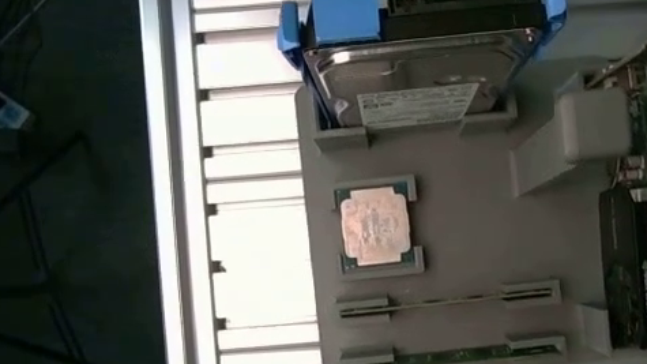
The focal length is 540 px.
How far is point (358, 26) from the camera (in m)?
0.21
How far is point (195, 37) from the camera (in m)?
0.38
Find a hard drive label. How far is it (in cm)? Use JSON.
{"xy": [436, 104], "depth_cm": 29.9}
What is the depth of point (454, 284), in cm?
36.3
